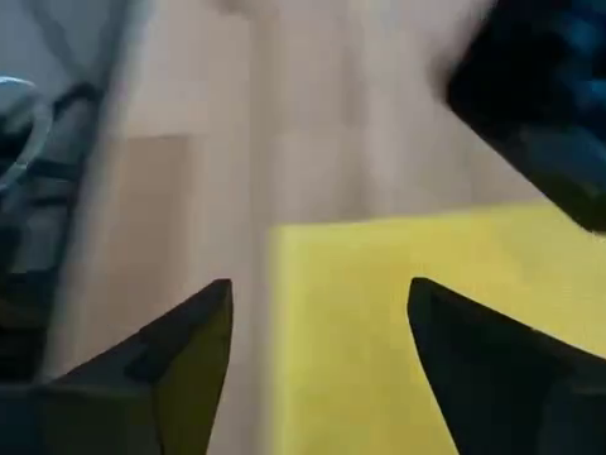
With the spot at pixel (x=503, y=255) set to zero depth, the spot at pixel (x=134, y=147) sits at 0.05 meters.
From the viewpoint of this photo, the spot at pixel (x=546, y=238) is 0.18 meters away.
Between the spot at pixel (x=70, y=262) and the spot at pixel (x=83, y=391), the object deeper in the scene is the spot at pixel (x=70, y=262).
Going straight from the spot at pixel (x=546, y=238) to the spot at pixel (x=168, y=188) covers 0.18 meters.
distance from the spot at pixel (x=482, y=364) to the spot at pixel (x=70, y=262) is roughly 0.19 meters
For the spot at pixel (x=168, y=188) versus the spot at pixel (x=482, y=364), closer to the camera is the spot at pixel (x=482, y=364).
